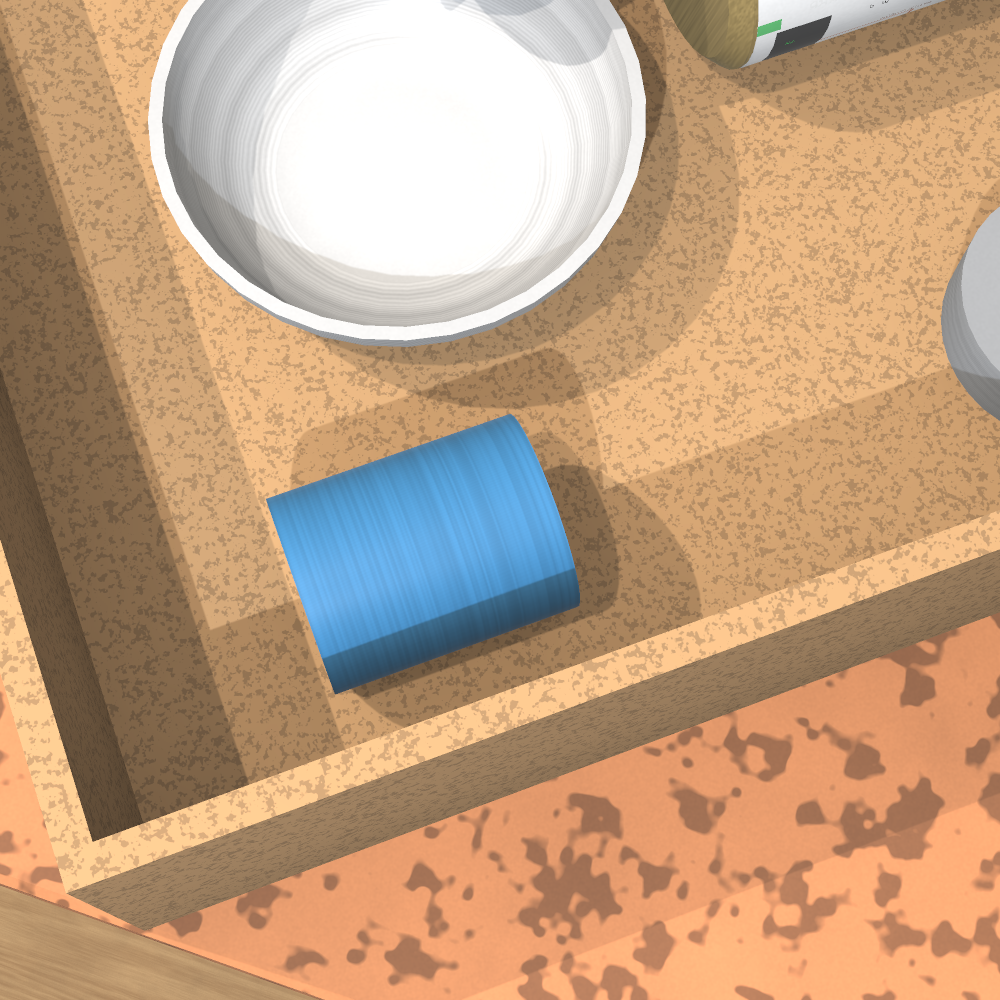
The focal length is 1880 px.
Is the bowl located at 396,155 more in the foreground than the cylinder located at 426,552? Return a boolean.
=> false
Is the point at 172,960 more in the foreground than the point at 308,338? Return a boolean.
=> false
Is the point at 76,758 more in the foreground than the point at 77,310? Return a boolean.
=> true
Tell me the distance from the viewpoint to the point at 496,670.
=> 39.6 cm
what depth is the point at 888,393 at
=> 41.6 cm
Report the depth value at the point at 841,445.
=> 41.2 cm
